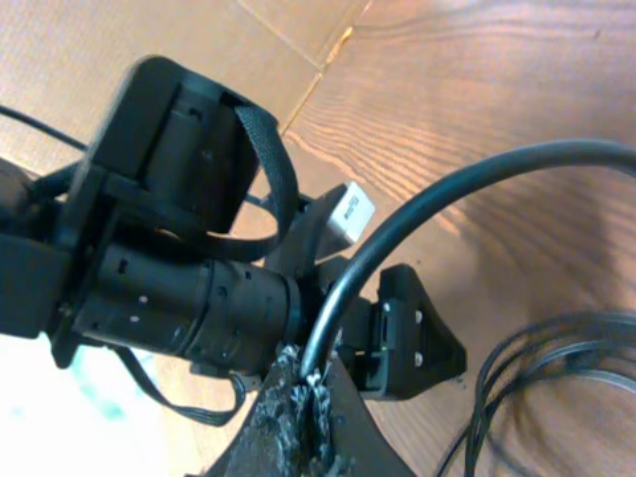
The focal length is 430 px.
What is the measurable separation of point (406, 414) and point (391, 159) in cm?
27.2

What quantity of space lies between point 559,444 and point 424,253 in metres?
0.18

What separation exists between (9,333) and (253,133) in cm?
11.8

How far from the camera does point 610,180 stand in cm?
29.5

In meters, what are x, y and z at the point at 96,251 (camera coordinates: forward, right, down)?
(0.166, -0.088, 0.005)

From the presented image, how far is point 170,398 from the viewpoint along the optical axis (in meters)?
0.64

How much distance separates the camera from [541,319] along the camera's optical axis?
289mm

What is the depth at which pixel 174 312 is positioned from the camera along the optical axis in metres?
0.18

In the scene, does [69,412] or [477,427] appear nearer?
[477,427]

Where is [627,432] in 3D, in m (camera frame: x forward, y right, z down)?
(0.231, 0.162, 0.102)

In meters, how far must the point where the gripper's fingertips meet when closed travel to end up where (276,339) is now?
0.12

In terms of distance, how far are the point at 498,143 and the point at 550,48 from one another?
0.317ft

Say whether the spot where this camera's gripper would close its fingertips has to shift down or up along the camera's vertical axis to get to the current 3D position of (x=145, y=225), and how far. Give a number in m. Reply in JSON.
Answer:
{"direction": "up", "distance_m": 0.040}

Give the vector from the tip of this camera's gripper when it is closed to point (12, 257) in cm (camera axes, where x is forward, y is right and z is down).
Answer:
(4.4, -9.8, -2.8)

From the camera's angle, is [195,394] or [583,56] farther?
[195,394]

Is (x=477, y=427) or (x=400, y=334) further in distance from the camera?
(x=477, y=427)

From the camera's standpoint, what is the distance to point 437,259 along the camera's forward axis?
37.7cm

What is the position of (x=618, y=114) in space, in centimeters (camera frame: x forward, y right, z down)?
(31.1, 21.2, -8.8)

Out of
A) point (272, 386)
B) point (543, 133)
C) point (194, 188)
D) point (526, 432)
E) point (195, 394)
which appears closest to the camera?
point (272, 386)

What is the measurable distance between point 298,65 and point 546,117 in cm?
46.6

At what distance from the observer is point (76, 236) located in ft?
0.52

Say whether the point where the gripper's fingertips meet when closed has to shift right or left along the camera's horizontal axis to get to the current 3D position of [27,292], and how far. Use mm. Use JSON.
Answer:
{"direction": "left", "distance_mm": 96}

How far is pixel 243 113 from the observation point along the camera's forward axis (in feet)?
0.58

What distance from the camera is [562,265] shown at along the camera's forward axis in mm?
294

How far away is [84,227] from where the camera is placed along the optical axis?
16.3 centimetres

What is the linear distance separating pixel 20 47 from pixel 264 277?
0.59 m

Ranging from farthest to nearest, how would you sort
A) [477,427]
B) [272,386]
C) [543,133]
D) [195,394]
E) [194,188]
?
[195,394] > [543,133] > [477,427] > [194,188] > [272,386]
